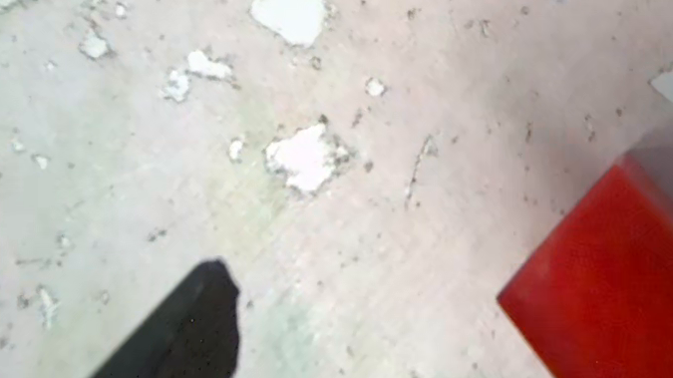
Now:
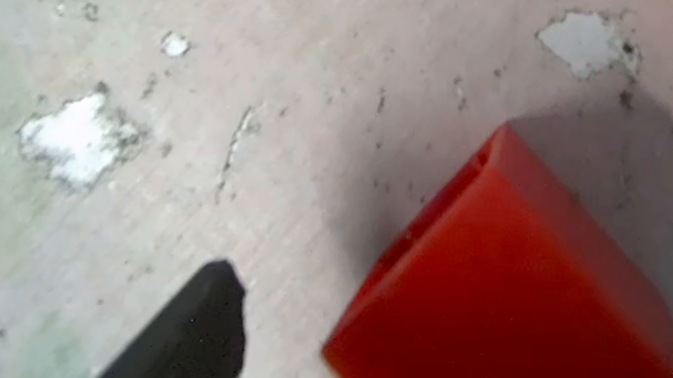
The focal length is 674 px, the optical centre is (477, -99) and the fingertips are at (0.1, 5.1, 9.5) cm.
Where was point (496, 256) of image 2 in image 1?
[616, 259]
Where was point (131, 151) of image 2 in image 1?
[343, 167]
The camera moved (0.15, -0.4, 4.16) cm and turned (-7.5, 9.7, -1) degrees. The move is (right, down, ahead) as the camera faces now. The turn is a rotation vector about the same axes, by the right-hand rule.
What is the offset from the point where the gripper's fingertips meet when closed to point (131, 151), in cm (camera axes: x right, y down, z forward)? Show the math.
Match in image 1: (343, 167)
Lens distortion: small
Without the rotation = (343, 167) rotated by (7.5, -9.7, 1) degrees = (223, 76)
Shift in x = 223 - 131 = 92 px
Pixels from centre = 223 - 477 = -254 px
Depth = (focal length × move right - pixels from centre × move ahead) / shift = (674 × 0.15 - (-254) × 4.16) / 92 = (101.1 - (-1056.64)) / 92 = 1157.74 / 92 = 12.6 cm
Right of the camera ≈ -6.5 cm
Down from the camera ≈ 4.4 cm
Offset = (right, down, depth) - fingertips = (-6.5, 4.4, 12.6) - (0.1, 5.1, 9.5) = (-6.6, -0.7, 3.1) cm
Would the fingertips close on that exact spot? no
